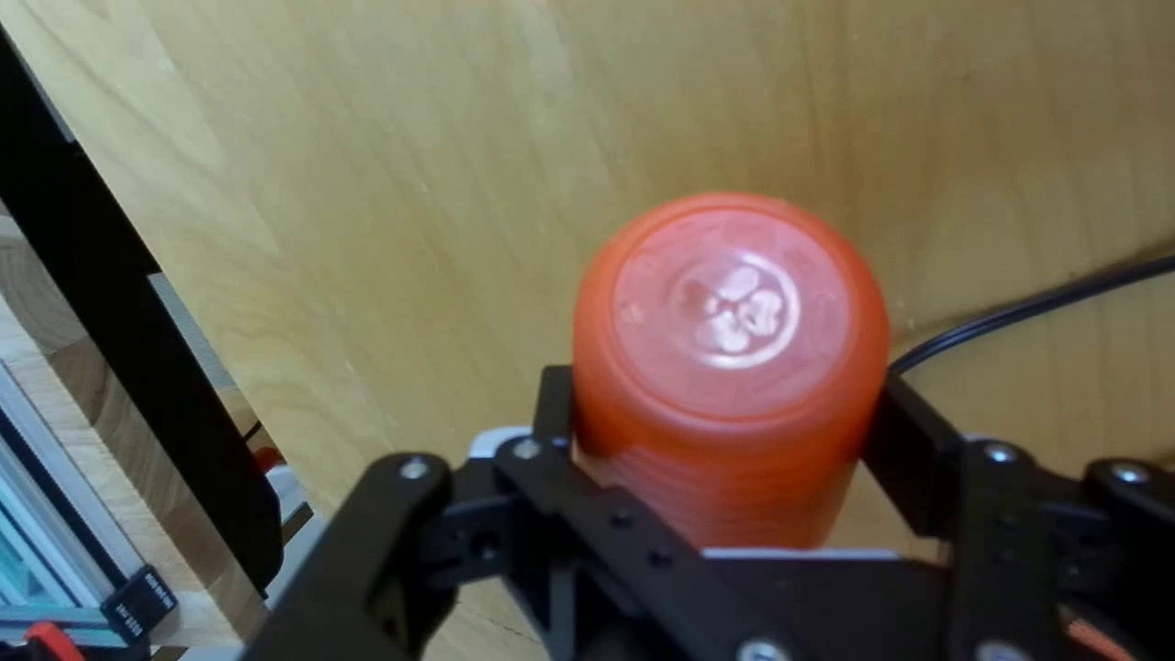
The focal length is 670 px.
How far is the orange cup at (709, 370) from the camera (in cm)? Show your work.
Actual size: about 6.5 cm
Endpoints: (573, 370), (884, 370)
Apparent size = 884 - 573 = 311 px
Distance from the camera = focal length * actual size / apparent size = 670 * 6.5 / 311 = 14.0 cm
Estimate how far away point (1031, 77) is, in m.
0.173
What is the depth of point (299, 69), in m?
0.226
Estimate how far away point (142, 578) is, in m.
0.450
